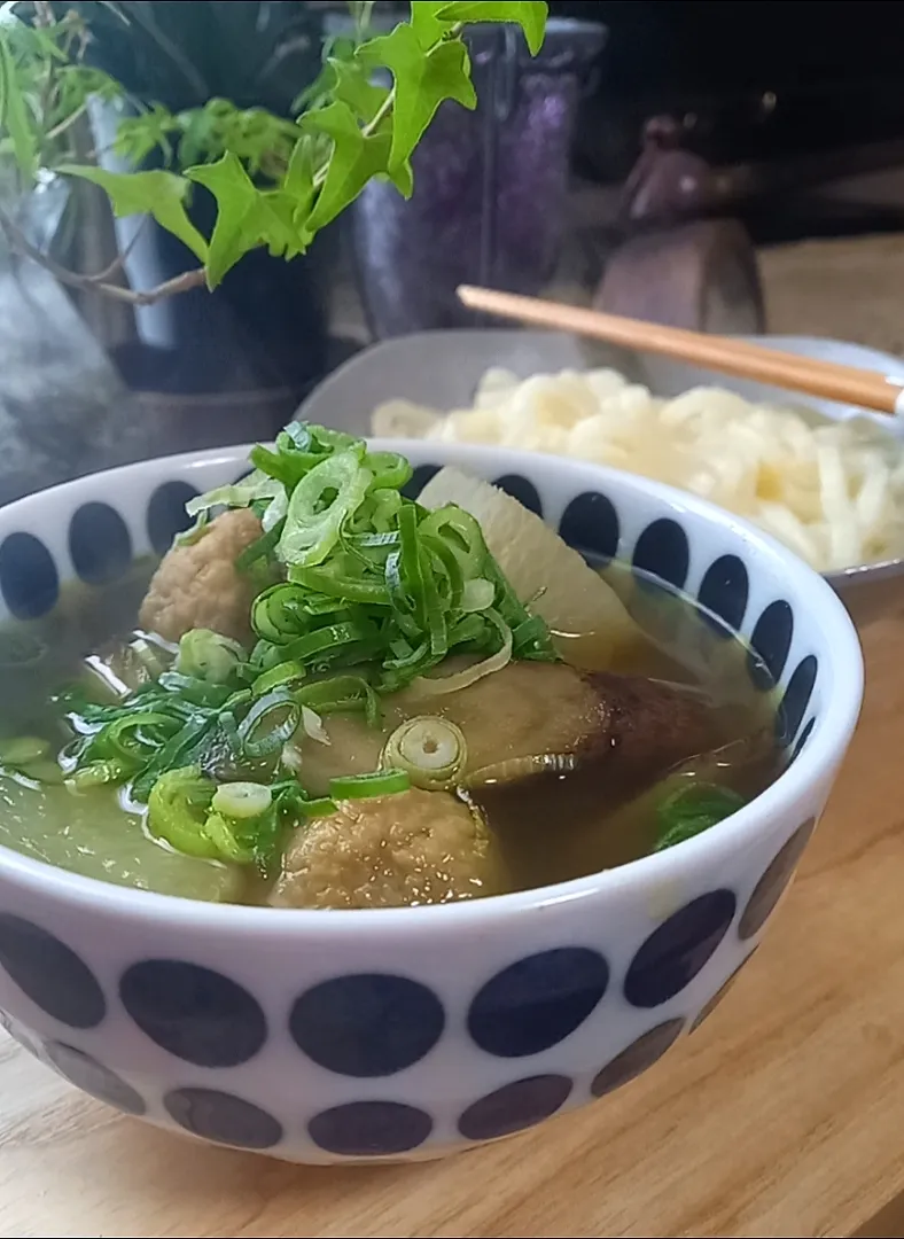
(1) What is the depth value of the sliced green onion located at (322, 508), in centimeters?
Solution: 37.4 centimeters
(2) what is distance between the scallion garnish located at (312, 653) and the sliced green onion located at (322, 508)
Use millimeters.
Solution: 29 millimeters
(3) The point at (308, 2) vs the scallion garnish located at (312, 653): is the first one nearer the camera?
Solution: nope
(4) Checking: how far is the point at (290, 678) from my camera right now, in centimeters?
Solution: 35.6 centimeters
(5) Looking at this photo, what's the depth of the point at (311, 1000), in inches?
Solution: 11.1 inches
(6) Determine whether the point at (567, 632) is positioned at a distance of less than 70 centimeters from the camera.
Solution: yep
